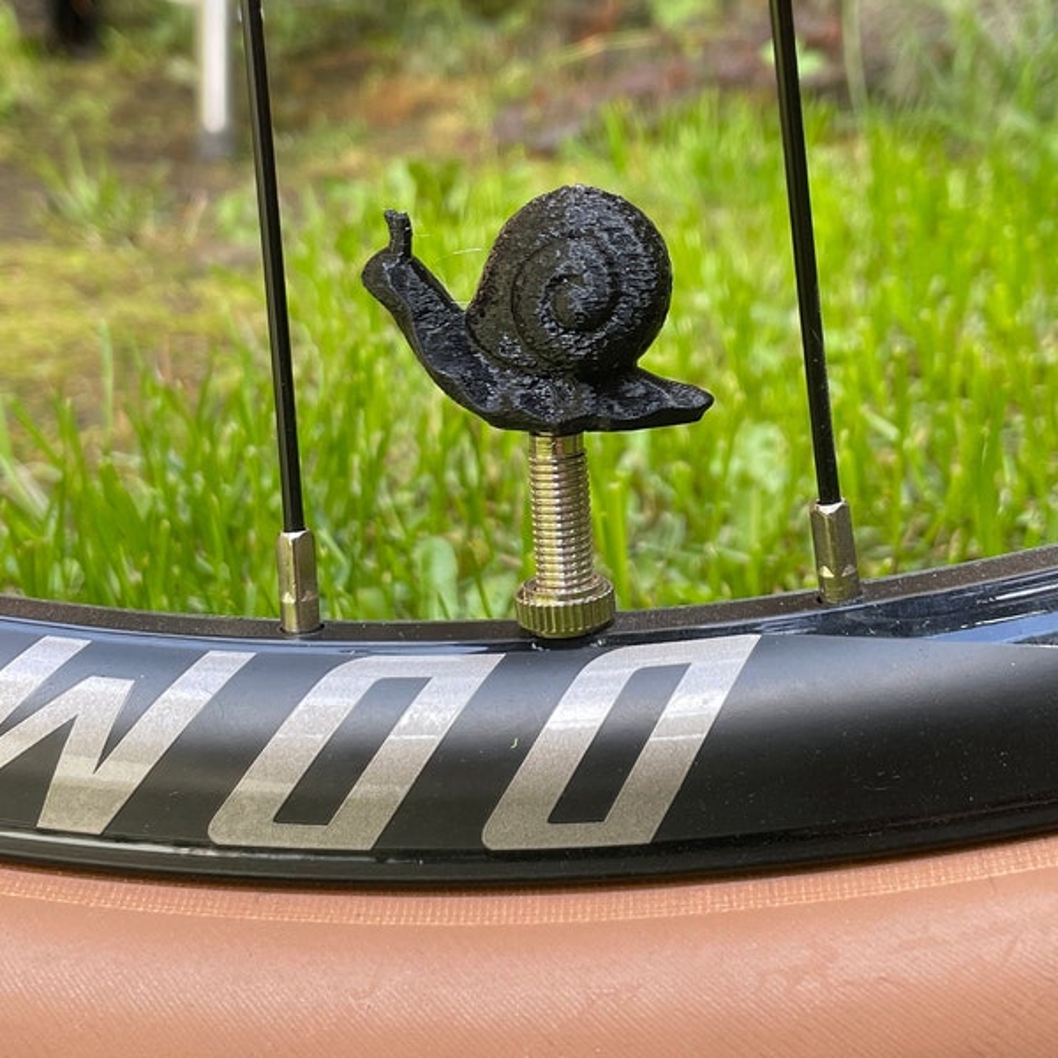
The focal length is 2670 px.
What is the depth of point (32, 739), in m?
0.277
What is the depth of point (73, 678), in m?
0.281
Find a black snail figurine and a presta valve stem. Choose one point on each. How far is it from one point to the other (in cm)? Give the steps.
Black snail figurine: at (547, 320), depth ≈ 27.3 cm
Presta valve stem: at (561, 545), depth ≈ 28.6 cm
Gap in the image plane ≈ 2.3 cm
Depth gap = 28.6 - 27.3 = 1.3 cm
Distance = √(gap in the image plane² + depth gap²) = √(2.3² + 1.3²) = 2.6 cm
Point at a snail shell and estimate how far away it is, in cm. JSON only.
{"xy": [572, 286], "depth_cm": 27.1}
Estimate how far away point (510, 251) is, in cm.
27.6
